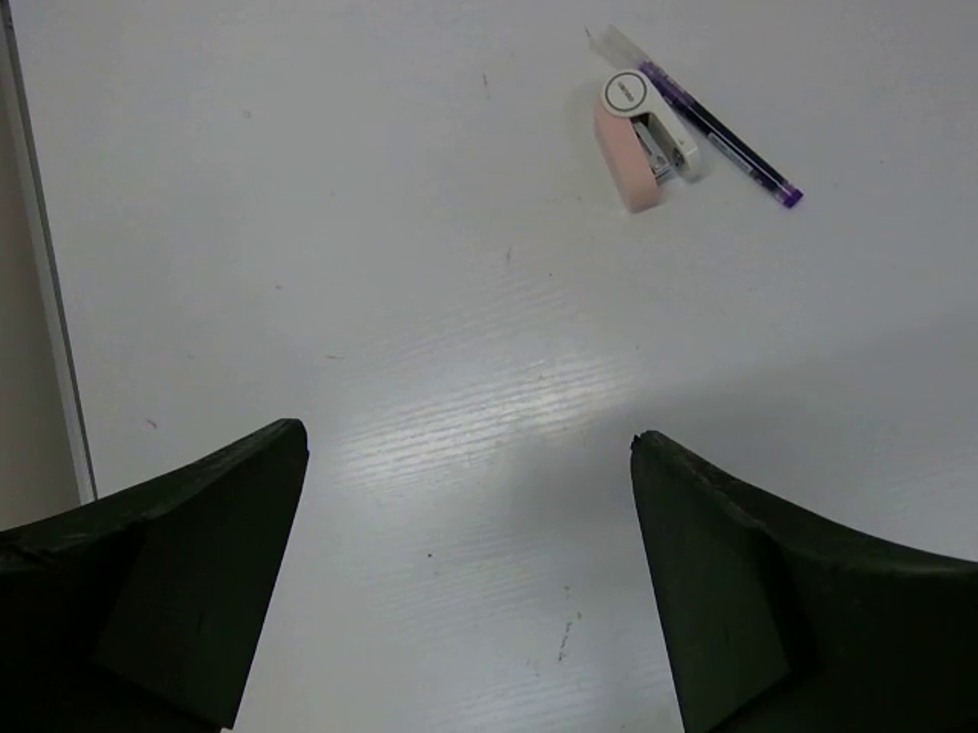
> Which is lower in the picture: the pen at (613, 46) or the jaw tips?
the jaw tips
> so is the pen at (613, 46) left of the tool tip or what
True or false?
false
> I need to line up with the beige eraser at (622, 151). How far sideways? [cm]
7.3 cm right
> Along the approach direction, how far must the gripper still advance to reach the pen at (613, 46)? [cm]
about 27.4 cm
